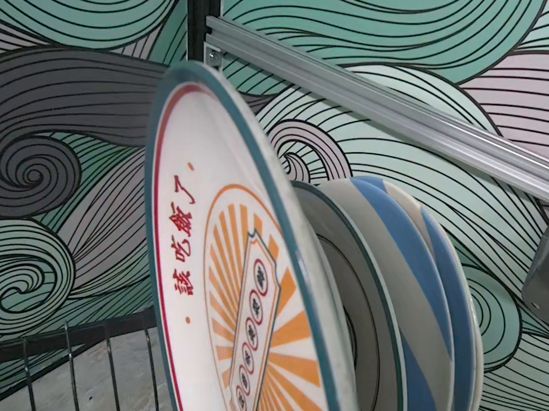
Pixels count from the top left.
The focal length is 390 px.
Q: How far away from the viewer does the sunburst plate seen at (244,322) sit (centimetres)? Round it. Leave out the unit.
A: 18
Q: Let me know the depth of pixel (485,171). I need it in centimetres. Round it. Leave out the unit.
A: 36
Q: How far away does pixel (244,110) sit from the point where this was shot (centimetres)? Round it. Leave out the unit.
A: 9
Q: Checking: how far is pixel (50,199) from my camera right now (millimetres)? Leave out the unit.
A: 537
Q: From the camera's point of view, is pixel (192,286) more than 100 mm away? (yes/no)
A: Yes
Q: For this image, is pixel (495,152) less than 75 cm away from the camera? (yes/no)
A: Yes
